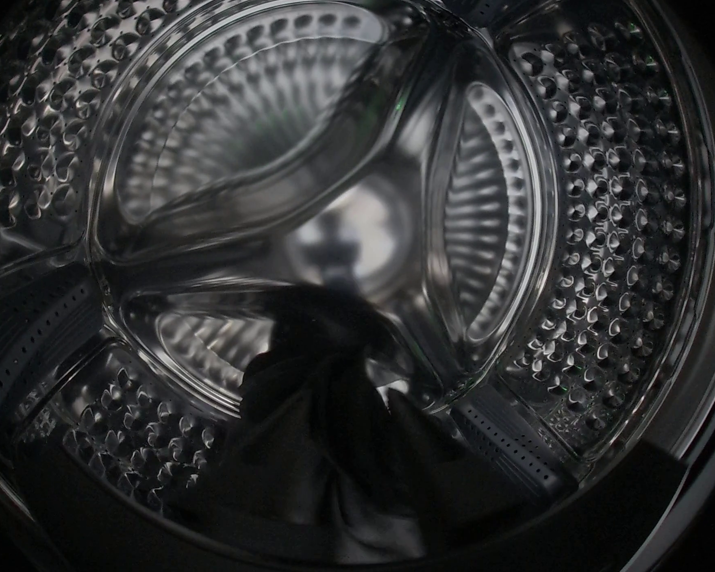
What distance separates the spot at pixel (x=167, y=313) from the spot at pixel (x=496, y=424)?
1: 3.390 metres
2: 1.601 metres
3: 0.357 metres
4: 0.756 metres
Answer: 3: 0.357 metres
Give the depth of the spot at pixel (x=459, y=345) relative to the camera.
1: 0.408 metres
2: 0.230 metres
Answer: 2: 0.230 metres
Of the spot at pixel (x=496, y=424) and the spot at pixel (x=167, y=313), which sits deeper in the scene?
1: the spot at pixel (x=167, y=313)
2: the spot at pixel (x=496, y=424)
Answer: 2: the spot at pixel (x=496, y=424)
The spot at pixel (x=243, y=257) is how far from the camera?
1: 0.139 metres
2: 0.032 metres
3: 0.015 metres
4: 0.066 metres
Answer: 1: 0.139 metres
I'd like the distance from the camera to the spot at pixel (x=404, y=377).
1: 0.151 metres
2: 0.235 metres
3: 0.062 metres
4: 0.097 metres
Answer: 2: 0.235 metres
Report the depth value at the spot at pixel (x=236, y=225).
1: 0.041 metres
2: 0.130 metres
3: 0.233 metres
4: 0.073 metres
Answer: 2: 0.130 metres
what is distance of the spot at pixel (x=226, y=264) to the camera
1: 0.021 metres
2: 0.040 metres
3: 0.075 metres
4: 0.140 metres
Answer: 4: 0.140 metres
